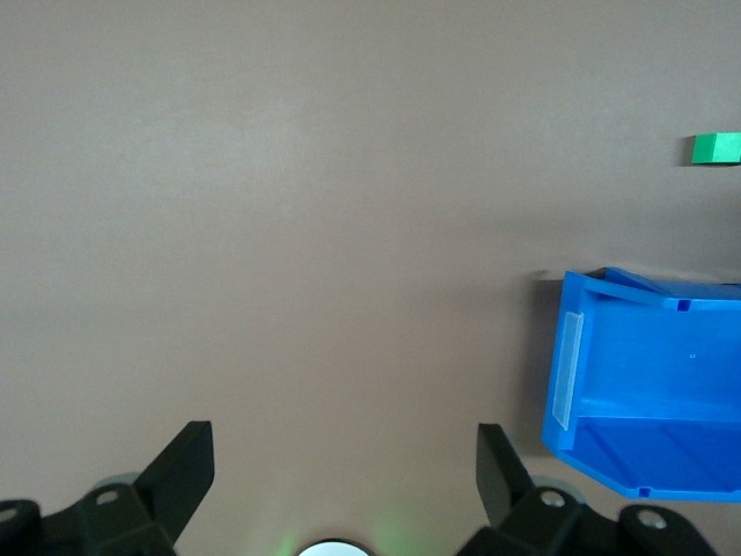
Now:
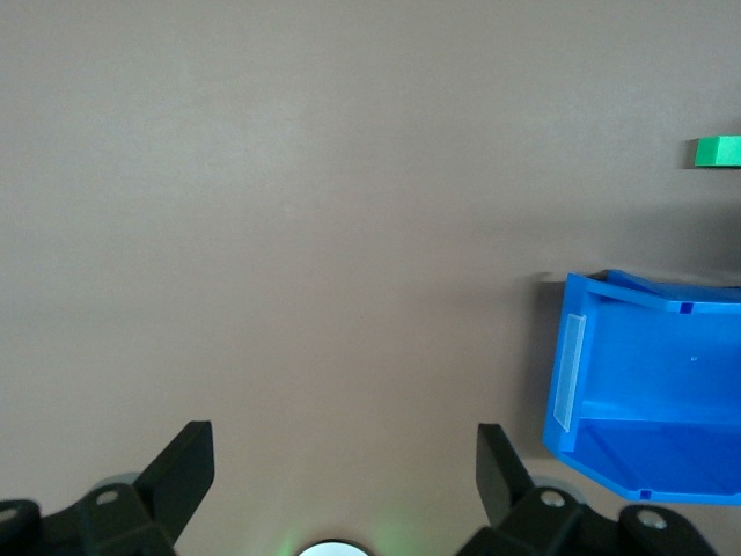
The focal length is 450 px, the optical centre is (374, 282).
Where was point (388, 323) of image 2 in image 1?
[386, 323]
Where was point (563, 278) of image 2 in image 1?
[561, 276]
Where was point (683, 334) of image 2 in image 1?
[682, 331]
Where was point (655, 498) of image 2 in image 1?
[654, 496]
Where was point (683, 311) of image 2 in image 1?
[681, 308]
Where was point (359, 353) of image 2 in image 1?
[357, 353]
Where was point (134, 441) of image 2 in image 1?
[134, 442]
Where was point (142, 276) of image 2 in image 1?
[140, 277]
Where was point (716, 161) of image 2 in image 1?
[713, 158]
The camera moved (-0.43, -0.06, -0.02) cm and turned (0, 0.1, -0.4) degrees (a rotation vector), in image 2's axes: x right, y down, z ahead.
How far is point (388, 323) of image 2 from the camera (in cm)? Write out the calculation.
In image 1: (386, 323)
Lens distortion: small
With the camera's turn undone = (386, 323) rotated by (0, -0.1, 0.4) degrees = (385, 323)
Parallax in x = 385 − 388 = -3 px, too small to triangulate
Depth ≈ 61.5 cm
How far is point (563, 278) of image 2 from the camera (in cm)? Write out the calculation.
In image 1: (561, 276)
Lens distortion: small
With the camera's turn undone = (561, 276) rotated by (0, -0.1, 0.4) degrees = (560, 277)
Parallax in x = 560 − 563 = -3 px, too small to triangulate
Depth ≈ 59.5 cm
